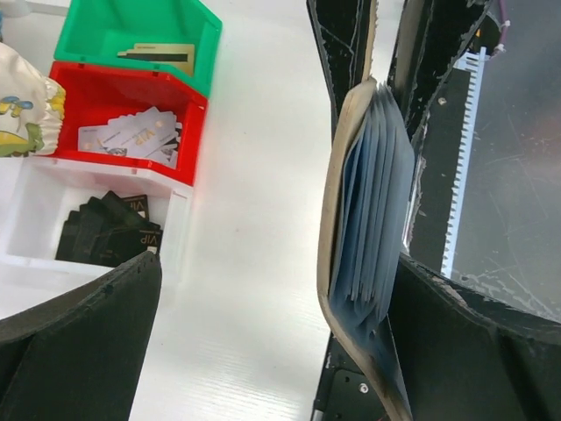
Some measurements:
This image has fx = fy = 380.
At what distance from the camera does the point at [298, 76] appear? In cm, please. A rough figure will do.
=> It's roughly 54 cm from the lens.
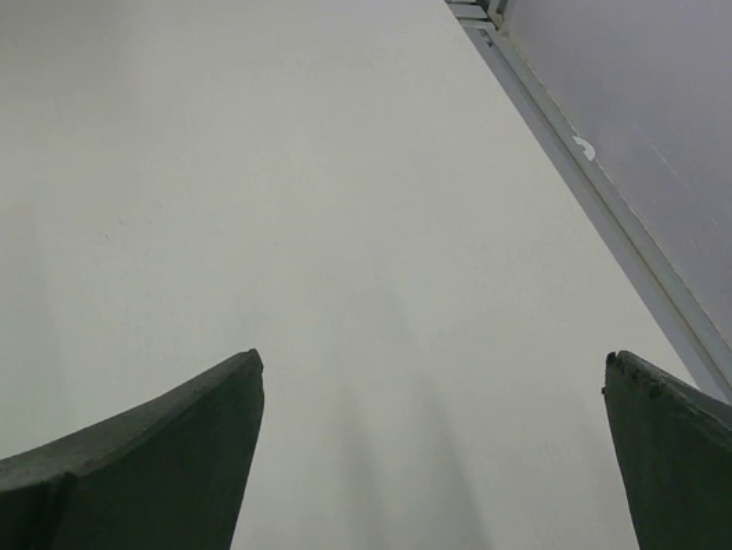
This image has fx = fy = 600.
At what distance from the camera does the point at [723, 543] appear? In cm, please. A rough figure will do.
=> It's roughly 8 cm from the lens.
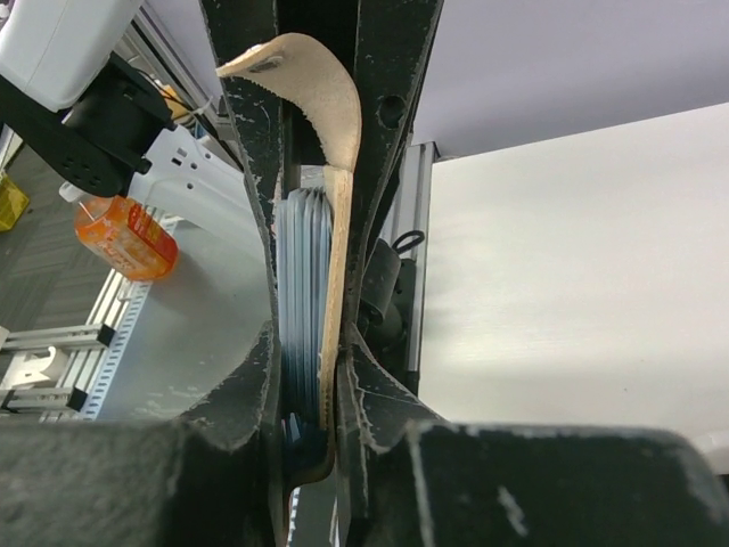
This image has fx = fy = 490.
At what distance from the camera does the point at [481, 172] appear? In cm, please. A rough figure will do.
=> It's roughly 67 cm from the lens.
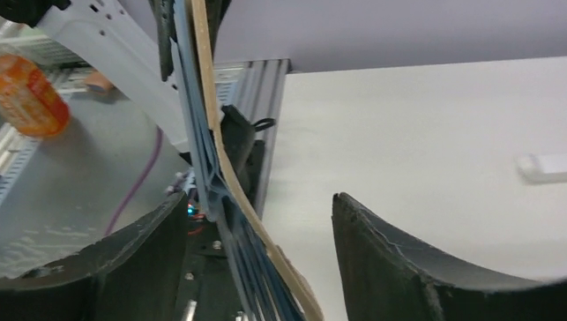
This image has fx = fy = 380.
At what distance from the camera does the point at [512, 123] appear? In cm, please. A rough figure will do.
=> It's roughly 56 cm from the lens.
